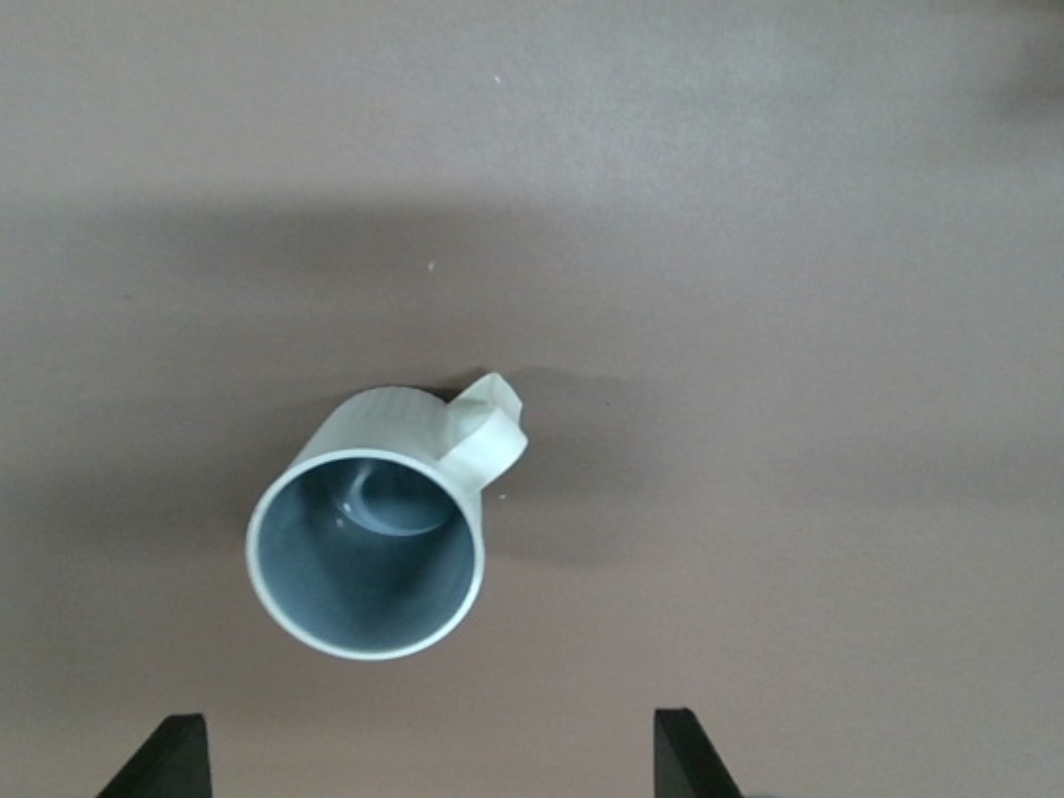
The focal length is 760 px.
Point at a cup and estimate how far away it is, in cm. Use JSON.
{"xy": [364, 546], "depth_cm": 35.3}
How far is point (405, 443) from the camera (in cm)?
26.8
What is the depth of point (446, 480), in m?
0.257
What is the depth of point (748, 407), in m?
0.346
